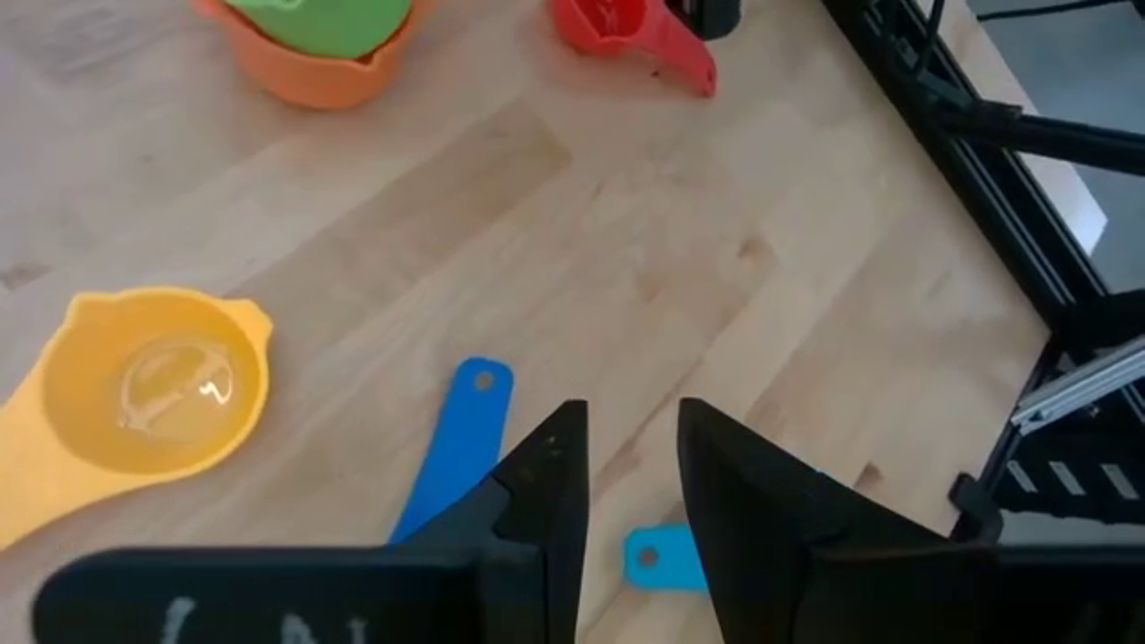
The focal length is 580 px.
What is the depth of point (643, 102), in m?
0.373
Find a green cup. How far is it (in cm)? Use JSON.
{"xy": [328, 27], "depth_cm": 24.1}
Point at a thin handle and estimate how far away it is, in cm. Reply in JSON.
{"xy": [666, 38], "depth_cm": 36.2}
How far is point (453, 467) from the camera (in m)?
0.280
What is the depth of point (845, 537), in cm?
5.8
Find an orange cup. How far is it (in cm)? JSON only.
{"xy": [324, 83], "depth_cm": 26.4}
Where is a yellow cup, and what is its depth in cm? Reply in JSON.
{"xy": [133, 408], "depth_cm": 23.2}
